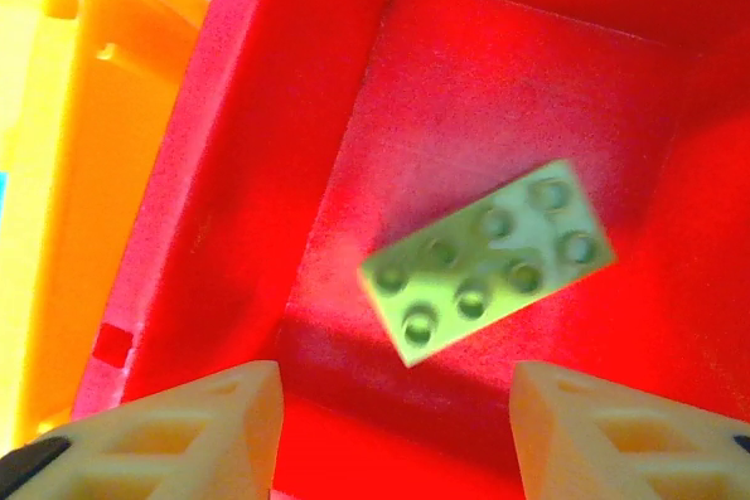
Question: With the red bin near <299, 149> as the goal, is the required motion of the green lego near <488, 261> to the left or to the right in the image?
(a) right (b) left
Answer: b

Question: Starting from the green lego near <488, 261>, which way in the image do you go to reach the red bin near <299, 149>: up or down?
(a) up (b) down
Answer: a

